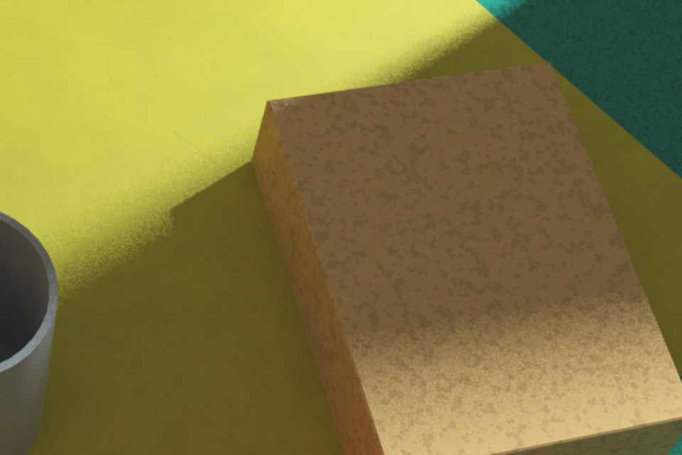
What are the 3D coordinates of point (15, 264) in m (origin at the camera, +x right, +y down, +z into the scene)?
(-0.119, 0.013, 0.747)

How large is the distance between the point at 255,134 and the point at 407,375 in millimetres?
154

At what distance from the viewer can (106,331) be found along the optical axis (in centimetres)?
81.6

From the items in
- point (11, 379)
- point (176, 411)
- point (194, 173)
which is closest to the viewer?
point (11, 379)

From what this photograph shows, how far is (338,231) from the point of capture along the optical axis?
80.7 cm

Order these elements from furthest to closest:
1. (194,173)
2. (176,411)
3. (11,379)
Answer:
(194,173), (176,411), (11,379)

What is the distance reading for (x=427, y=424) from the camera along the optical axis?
30.24 inches

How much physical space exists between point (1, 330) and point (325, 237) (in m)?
0.132

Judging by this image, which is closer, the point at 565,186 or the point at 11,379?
the point at 11,379

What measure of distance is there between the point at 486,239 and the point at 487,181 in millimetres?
28

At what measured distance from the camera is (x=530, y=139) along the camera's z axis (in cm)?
84.8

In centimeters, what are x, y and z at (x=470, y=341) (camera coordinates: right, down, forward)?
(5.1, 4.4, 79.1)

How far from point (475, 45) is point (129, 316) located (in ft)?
0.713

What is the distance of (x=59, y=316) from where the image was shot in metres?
0.815

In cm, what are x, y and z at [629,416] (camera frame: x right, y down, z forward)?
(11.2, 7.3, 78.6)

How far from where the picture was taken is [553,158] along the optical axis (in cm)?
84.5

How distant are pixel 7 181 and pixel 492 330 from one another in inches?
8.36

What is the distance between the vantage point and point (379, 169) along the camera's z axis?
2.710 ft

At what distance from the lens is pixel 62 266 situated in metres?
0.828

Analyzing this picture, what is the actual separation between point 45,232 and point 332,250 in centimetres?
12.3

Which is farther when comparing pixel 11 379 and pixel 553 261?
pixel 553 261

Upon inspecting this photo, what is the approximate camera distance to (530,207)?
32.68 inches
